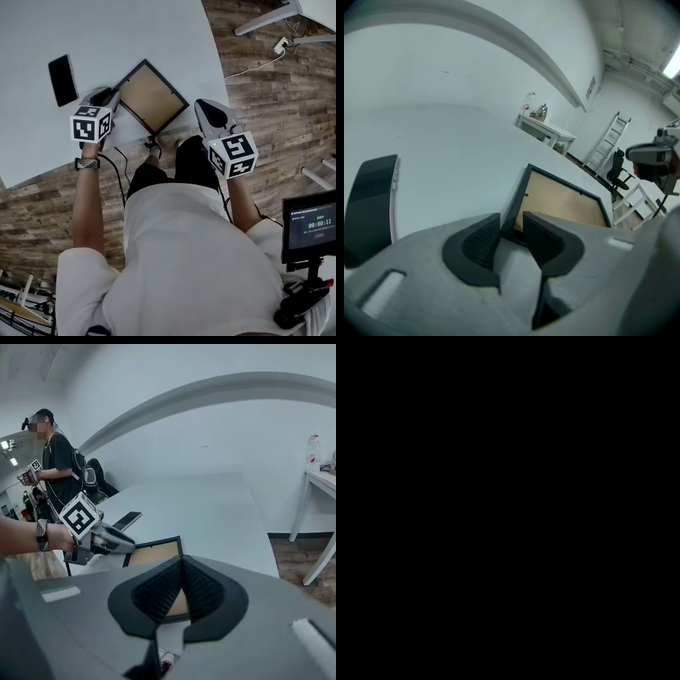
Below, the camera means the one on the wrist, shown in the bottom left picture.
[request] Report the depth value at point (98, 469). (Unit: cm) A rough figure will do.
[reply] 141 cm
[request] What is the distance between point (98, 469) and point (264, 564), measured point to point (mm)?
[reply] 1804 mm
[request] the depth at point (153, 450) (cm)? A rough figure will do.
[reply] 114 cm
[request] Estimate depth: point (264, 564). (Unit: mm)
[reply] 189 mm
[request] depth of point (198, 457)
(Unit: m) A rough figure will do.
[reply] 0.95 m
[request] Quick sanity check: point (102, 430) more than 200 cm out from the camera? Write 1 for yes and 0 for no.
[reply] 0
